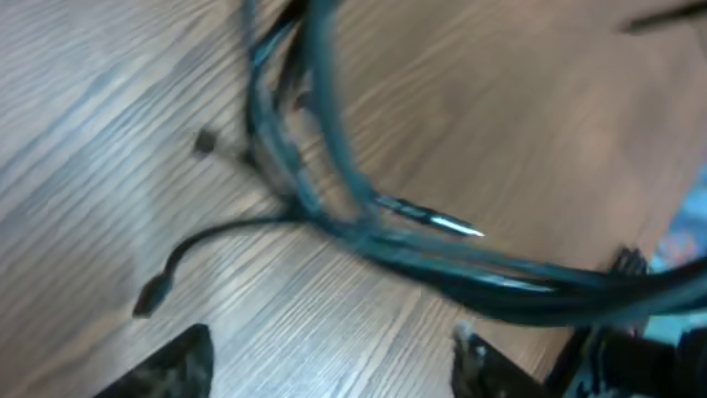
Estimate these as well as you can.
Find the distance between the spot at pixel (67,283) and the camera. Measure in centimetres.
24.9

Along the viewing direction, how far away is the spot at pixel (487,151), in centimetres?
43.9

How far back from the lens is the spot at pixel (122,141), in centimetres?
26.8

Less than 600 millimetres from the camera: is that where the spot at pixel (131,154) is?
Yes.

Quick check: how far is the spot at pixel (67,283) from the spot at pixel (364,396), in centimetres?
23.8

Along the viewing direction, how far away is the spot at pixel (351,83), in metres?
0.360

